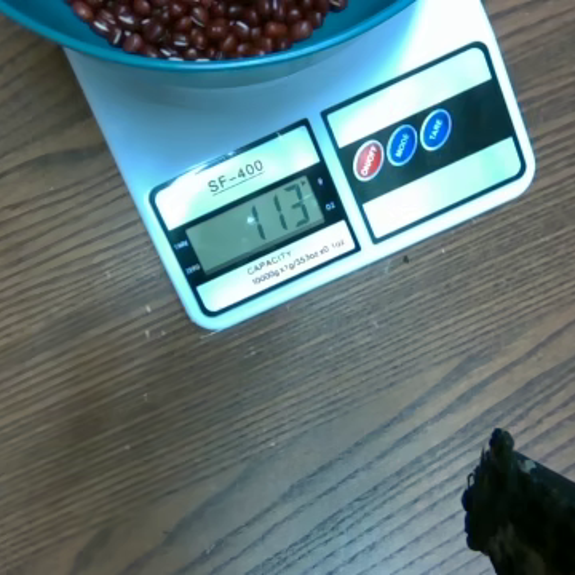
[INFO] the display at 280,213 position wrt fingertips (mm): right by 17, up by 9, forward by 127
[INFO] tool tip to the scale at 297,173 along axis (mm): 131
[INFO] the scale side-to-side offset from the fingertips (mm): right by 24
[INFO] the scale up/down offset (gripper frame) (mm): up by 23
